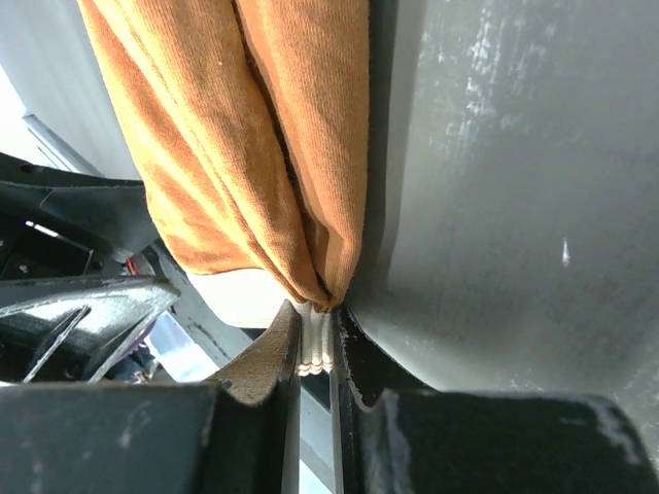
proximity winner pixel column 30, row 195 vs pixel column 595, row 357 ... pixel column 595, row 357
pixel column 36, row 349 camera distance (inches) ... 6.9
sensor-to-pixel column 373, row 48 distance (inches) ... 3.3
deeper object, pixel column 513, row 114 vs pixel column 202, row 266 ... pixel column 202, row 266
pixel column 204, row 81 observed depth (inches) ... 3.3
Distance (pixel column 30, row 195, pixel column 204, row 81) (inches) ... 6.1
